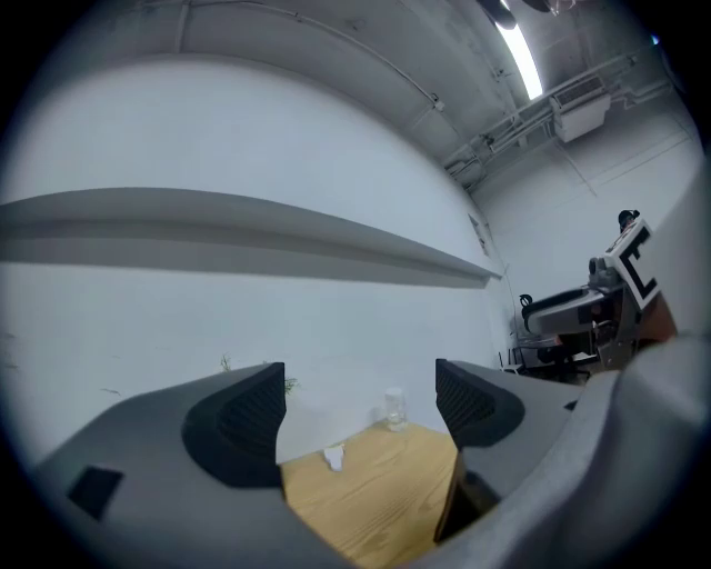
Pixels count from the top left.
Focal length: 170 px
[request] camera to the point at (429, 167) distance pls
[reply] Roughly 149.2 cm.
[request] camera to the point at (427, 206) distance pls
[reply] Roughly 100.5 cm.
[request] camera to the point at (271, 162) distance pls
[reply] Roughly 43.9 cm.
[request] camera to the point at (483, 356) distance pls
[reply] Roughly 124.2 cm.
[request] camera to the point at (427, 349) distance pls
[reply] Roughly 81.9 cm.
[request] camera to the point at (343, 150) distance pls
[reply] Roughly 69.1 cm.
